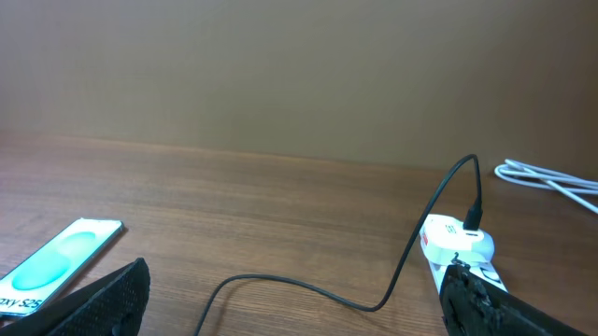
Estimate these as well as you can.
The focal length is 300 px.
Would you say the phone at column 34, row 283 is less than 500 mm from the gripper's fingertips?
yep

